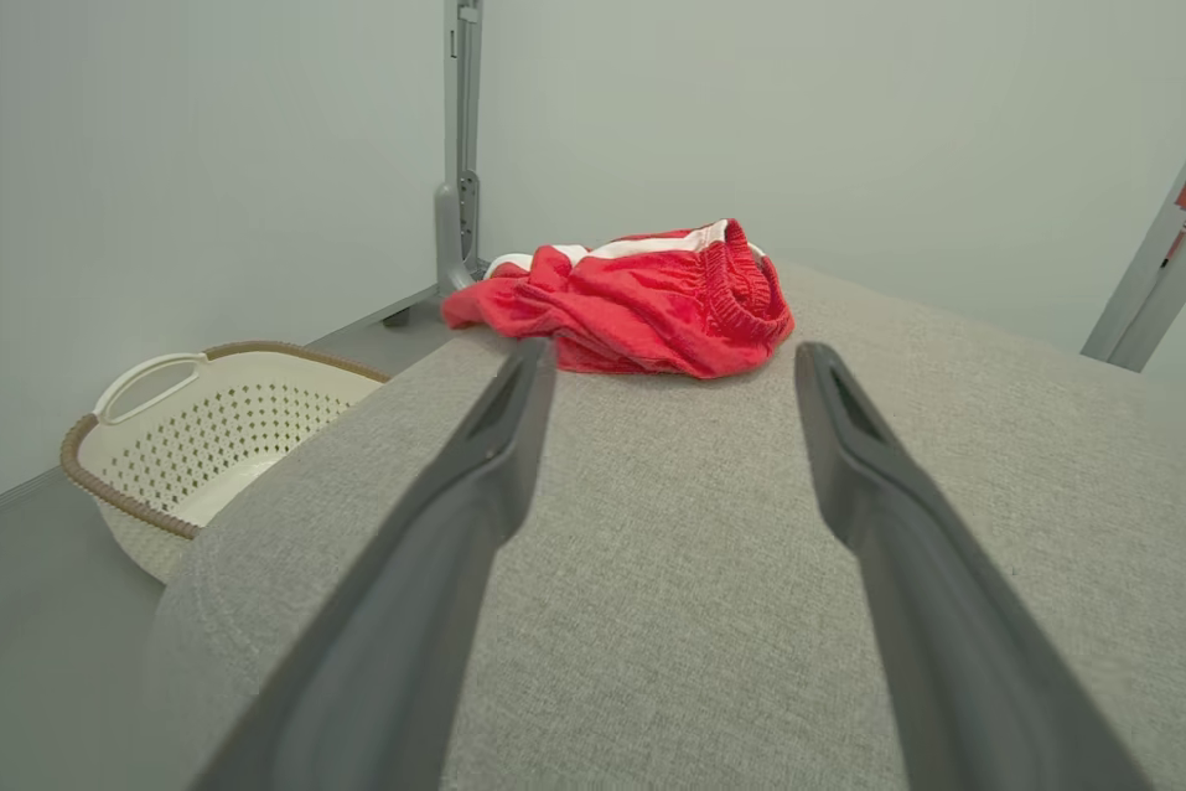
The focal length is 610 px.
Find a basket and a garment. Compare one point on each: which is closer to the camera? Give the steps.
Basket: pixel (216, 446), depth ≈ 66.0 cm
Garment: pixel (638, 300), depth ≈ 36.1 cm
Comparison: 36.1 < 66.0
Closer: garment
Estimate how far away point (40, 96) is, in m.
0.449
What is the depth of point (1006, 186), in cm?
74.0
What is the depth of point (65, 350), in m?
0.517
